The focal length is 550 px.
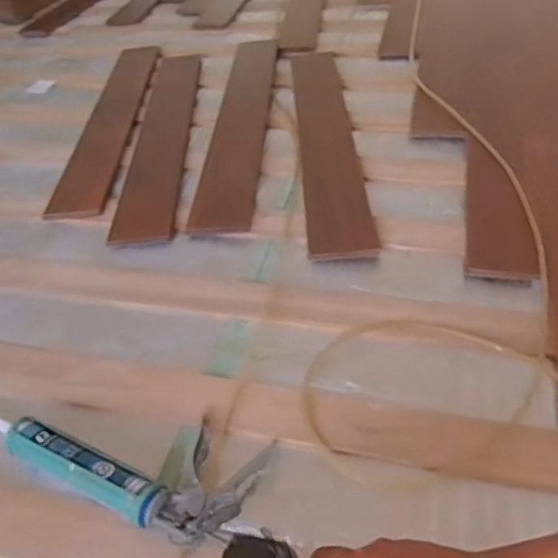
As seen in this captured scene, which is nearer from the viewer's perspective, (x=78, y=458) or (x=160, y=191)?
(x=78, y=458)

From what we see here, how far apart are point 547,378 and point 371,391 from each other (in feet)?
0.772

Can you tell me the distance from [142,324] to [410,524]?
0.500 m

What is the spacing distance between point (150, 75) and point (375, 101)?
68.1cm

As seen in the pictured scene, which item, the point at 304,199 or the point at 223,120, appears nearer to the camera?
the point at 304,199

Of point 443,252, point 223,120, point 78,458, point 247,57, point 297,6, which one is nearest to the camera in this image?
point 78,458

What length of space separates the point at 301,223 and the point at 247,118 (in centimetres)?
44.3

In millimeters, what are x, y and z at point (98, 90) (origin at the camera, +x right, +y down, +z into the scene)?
(-530, -554, 1620)

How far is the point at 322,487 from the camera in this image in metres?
0.685

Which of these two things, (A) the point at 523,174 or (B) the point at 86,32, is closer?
(A) the point at 523,174

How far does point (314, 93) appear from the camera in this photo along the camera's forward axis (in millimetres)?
1428

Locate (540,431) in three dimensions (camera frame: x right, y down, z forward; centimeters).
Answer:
(33.0, 19.3, 69.6)

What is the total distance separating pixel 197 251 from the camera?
1029 mm

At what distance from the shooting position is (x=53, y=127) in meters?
1.466

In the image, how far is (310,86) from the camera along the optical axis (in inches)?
57.40

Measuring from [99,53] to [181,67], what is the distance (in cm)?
35.2

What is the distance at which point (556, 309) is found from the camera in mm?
837

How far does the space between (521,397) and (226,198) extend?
671mm

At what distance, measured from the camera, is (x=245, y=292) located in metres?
0.943

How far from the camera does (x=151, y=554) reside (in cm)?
62.3

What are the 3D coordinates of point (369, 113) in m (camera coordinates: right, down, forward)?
(0.222, -0.406, 1.356)

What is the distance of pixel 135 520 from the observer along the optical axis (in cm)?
63.5

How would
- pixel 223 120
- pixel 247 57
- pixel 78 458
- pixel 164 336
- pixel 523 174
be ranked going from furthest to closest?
pixel 247 57 → pixel 223 120 → pixel 523 174 → pixel 164 336 → pixel 78 458
